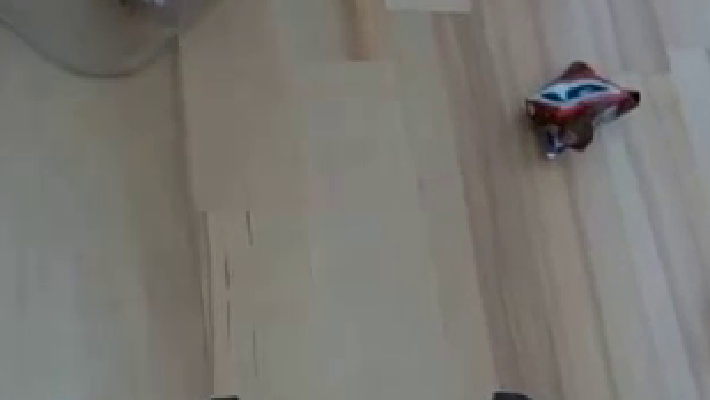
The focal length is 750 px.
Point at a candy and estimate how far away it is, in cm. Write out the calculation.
Location: (580, 102)
Edges: (539, 136), (610, 81)
Span in pixels = √((610 − 539)² + (136 − 81)²) = 90 px
True span ≈ 3.6 cm
Distance from the camera = focal length × true span / span in pixels = 750 × 3.6 / 90 = 30.0 cm
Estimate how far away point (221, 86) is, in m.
0.303
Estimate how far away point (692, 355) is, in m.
0.310
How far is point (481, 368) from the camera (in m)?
0.291
